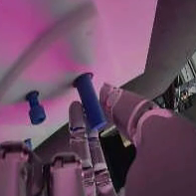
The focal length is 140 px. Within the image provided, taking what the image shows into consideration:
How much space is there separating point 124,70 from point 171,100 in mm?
539

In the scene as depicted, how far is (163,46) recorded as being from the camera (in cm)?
18.3

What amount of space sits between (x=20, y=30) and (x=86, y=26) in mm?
44

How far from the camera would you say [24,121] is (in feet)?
0.469

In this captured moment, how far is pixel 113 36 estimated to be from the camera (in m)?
0.118

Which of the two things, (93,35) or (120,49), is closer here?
(93,35)

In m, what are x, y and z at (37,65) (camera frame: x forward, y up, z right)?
(0.093, 0.020, -0.043)

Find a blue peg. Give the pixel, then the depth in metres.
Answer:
(89, 100), 0.125 metres

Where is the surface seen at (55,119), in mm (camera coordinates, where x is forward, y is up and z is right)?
(196, -23, -64)

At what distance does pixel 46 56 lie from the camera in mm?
92

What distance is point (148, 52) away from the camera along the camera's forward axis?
0.180 meters

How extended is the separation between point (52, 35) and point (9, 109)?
6.7 centimetres

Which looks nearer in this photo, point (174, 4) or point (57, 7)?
point (57, 7)

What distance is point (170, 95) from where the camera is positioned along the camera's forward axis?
60.7cm

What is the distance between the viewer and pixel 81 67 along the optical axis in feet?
0.412

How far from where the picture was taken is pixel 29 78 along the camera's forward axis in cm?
9.7

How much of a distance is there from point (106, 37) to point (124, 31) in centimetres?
1.8

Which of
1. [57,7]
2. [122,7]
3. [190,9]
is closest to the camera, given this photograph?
[57,7]
